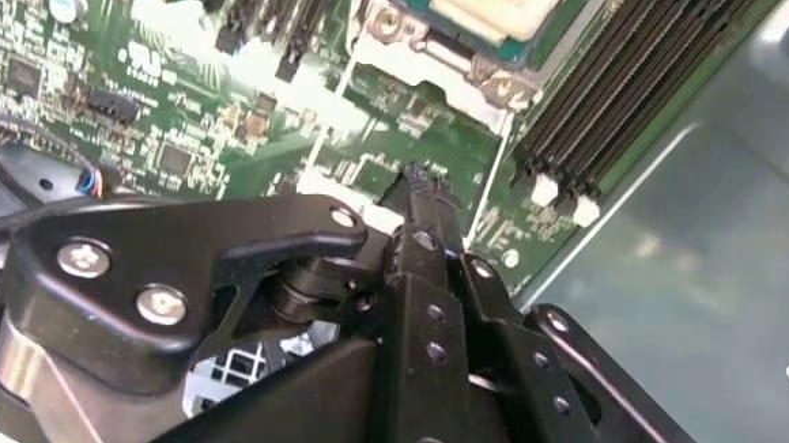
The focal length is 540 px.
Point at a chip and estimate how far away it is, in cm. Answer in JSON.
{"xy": [22, 75], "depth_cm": 19.2}
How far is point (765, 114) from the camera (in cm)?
17.1
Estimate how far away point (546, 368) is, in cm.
9.3
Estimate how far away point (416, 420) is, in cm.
6.7
